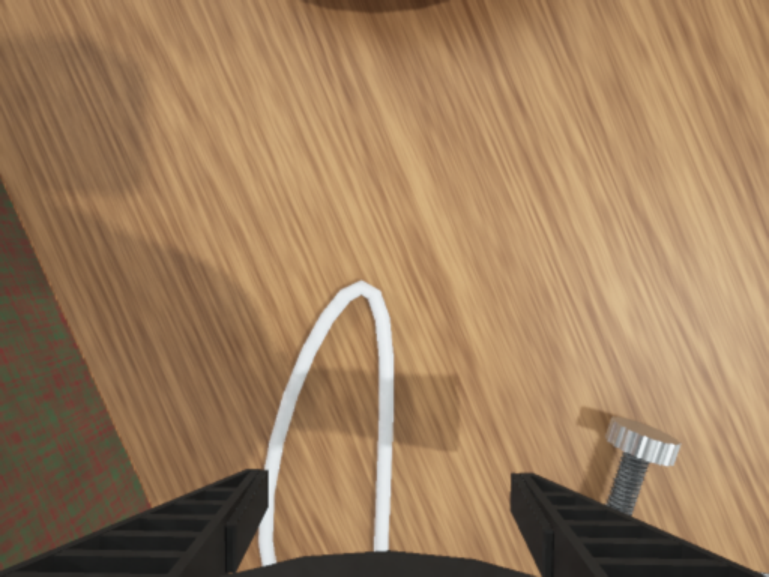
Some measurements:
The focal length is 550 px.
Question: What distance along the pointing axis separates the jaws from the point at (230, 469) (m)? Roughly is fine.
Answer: roughly 0.04 m

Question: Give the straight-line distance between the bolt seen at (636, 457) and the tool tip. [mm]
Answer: roughly 73 mm

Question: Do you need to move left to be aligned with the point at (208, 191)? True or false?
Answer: true

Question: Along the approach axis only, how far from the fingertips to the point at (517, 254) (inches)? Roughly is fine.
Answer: roughly 1 in

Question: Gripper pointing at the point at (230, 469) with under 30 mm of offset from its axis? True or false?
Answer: false

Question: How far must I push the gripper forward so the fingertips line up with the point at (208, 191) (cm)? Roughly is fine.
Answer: roughly 3 cm

